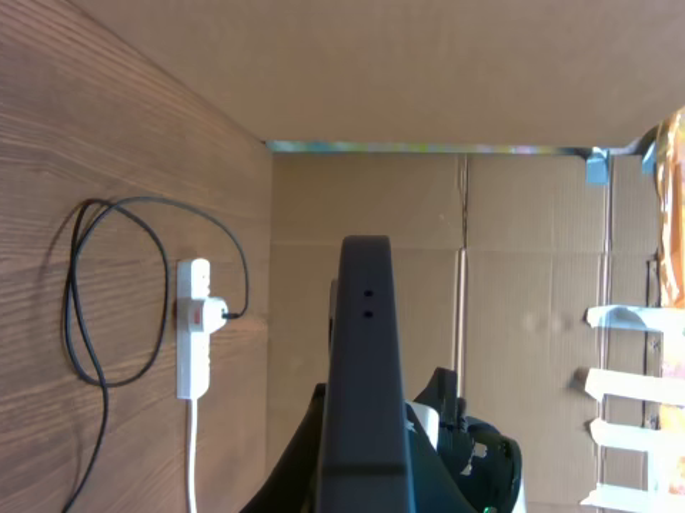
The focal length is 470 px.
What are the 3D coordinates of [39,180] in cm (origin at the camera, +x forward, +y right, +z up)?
(44.1, -27.9, 7.0)

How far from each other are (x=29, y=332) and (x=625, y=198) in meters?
1.032

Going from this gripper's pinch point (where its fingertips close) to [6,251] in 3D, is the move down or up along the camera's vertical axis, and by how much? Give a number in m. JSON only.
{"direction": "up", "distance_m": 0.038}

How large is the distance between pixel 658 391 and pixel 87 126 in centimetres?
109.9

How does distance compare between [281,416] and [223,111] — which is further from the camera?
[281,416]

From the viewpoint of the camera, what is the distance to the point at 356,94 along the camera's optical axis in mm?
697

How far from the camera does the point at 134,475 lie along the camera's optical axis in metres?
0.593

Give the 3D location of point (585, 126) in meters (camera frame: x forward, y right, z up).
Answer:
(0.798, 0.433, 0.233)

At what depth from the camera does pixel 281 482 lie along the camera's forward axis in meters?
0.062

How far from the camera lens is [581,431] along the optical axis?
951 millimetres

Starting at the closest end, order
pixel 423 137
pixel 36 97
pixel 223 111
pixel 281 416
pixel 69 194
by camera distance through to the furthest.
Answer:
1. pixel 36 97
2. pixel 69 194
3. pixel 223 111
4. pixel 423 137
5. pixel 281 416

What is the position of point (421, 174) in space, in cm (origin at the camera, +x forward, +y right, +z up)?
(102.1, 17.7, 18.2)

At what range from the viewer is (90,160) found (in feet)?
1.663

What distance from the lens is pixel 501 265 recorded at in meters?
0.986

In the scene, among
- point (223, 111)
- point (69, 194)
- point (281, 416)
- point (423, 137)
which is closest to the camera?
point (69, 194)

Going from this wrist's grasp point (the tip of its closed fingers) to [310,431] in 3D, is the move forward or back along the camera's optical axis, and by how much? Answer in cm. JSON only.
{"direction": "back", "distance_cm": 1.9}

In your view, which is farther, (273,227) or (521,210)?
(273,227)

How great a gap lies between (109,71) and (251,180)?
43.5 centimetres

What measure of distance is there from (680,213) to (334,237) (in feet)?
2.408

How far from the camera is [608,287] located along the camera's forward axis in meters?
0.942

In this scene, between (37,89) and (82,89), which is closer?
(37,89)

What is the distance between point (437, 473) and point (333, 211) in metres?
1.006

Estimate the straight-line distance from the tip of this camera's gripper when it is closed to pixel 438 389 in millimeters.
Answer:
126

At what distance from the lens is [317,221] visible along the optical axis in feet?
3.501

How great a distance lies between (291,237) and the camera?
107.8 centimetres

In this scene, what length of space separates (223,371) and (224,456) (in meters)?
0.163

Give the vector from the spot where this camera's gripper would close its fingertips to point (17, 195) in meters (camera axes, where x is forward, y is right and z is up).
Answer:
(0.325, -0.288, 0.087)
